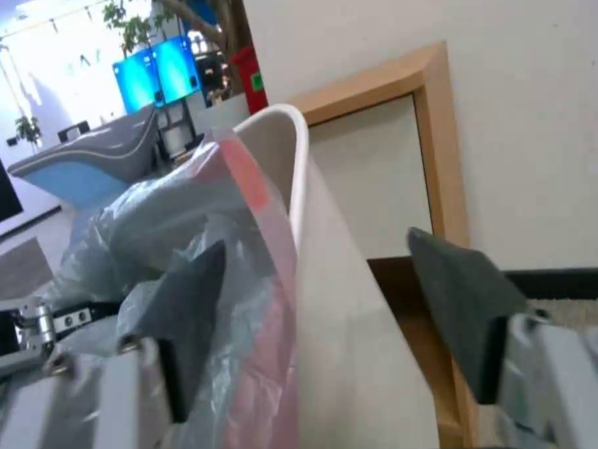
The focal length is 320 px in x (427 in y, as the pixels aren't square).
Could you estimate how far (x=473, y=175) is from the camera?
69.8 cm

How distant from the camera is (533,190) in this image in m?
0.663

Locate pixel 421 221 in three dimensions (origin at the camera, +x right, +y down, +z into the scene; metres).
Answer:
(0.154, -0.002, 0.408)

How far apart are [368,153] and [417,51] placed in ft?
1.055

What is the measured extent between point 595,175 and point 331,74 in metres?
0.539

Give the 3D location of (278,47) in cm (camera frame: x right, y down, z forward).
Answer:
(-5.1, -32.2, 77.9)

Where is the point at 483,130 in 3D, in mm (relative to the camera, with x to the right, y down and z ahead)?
(377, -144, 663)

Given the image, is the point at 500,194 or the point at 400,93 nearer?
the point at 400,93

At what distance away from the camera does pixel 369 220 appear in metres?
0.441

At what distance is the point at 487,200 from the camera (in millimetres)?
706

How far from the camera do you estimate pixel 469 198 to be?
2.358ft

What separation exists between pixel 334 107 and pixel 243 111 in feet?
2.632

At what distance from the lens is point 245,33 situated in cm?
115.8

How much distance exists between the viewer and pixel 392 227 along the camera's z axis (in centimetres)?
43.0

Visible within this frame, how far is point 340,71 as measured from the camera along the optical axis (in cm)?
73.6

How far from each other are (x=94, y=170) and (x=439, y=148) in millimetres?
5957

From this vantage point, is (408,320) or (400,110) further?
(408,320)

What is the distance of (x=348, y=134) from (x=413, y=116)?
3.12 inches

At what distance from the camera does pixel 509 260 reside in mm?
731

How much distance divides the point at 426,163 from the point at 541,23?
403mm
